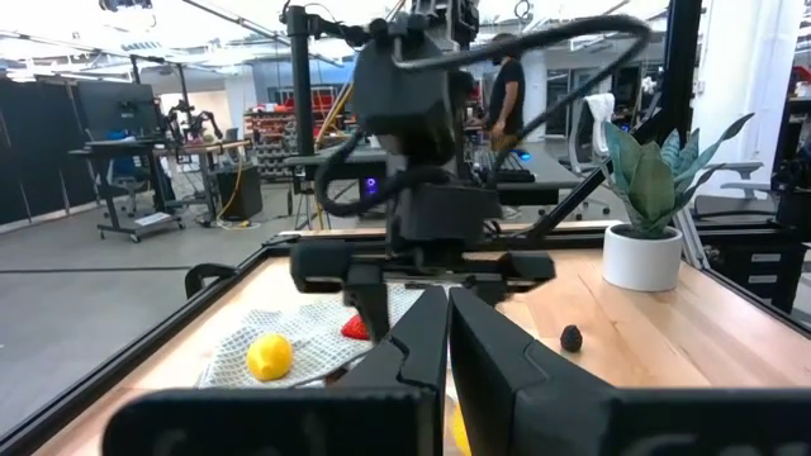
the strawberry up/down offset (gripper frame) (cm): 21.4 down
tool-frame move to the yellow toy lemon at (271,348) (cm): 14.7 left, 19.2 down and 24.4 forward
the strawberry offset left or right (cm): 7.7 left
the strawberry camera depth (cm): 47.6
